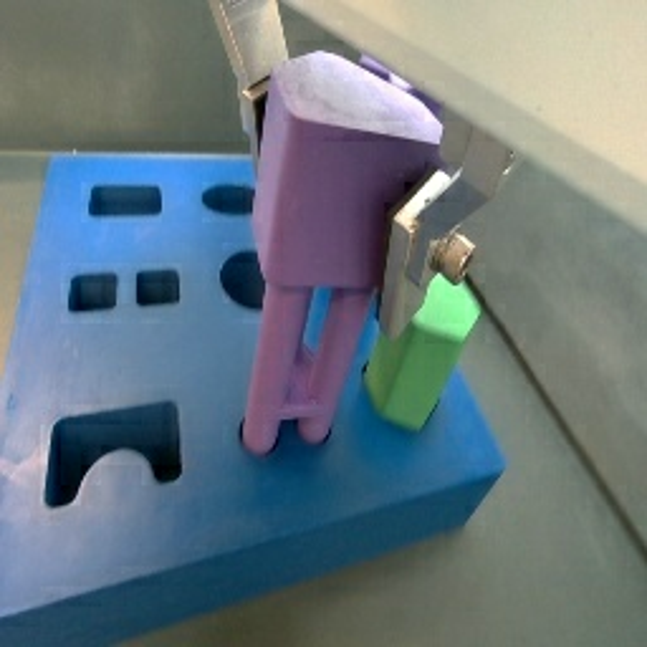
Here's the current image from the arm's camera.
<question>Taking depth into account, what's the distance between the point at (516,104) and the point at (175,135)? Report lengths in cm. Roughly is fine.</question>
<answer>38 centimetres</answer>
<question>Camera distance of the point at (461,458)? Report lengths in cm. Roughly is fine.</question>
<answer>20 centimetres</answer>
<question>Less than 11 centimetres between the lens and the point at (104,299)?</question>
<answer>no</answer>
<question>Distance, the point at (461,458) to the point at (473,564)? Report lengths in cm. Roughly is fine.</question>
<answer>6 centimetres</answer>
